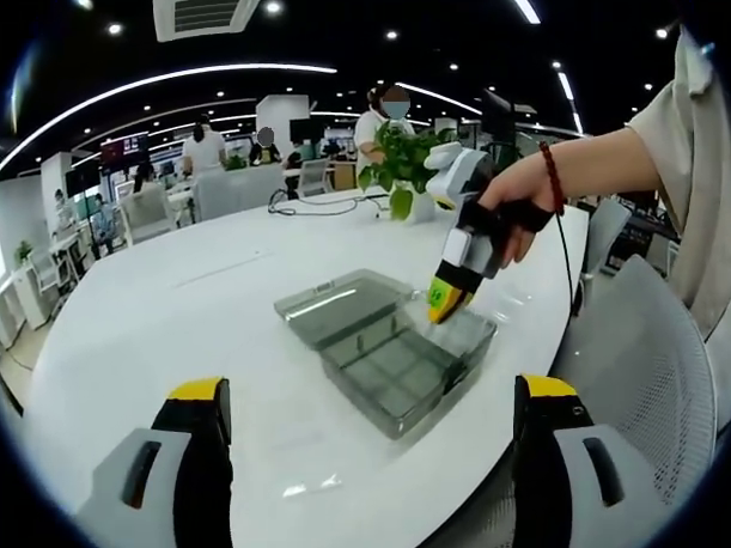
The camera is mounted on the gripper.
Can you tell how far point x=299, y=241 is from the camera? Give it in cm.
63.2 cm

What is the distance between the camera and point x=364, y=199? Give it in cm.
109.9 cm

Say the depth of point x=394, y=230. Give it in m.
0.694 m

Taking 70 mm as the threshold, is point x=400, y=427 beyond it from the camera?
yes

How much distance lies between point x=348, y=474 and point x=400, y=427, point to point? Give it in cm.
6.0 cm

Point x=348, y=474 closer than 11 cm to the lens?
no

